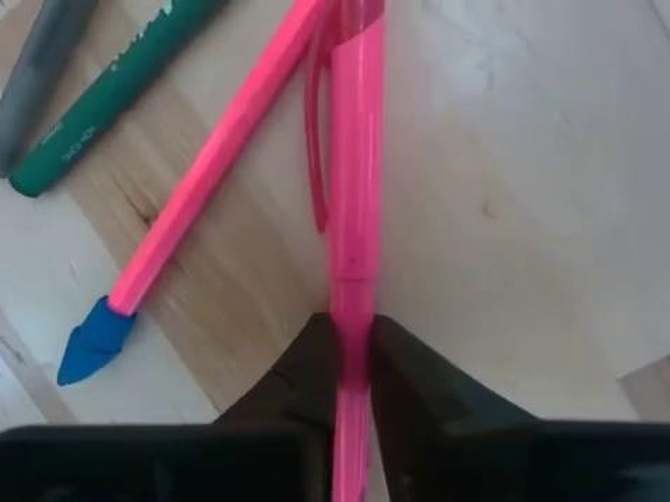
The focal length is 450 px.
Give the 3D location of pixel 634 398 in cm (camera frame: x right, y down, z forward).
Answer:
(6.7, 3.3, 10.6)

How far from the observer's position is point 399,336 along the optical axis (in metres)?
0.091

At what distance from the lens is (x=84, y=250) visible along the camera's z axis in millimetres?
99

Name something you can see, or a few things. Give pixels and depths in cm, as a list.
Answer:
- green pen [102, 91]: 9.1 cm

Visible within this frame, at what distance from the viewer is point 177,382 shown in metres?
0.104

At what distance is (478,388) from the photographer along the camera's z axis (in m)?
0.070

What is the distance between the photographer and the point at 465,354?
0.104 meters

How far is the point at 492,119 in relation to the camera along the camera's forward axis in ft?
0.316

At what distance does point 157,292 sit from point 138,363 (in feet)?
0.059

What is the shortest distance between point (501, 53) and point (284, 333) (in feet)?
0.248

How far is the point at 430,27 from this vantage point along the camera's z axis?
94mm

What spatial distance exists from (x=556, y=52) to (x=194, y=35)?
7.5 centimetres

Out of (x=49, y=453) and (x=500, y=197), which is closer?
(x=49, y=453)

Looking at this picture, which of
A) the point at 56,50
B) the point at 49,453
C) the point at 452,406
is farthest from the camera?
the point at 56,50

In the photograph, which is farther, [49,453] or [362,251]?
[362,251]

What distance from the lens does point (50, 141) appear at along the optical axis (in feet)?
0.302

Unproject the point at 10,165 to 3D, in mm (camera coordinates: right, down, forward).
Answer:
(-72, -19, 95)
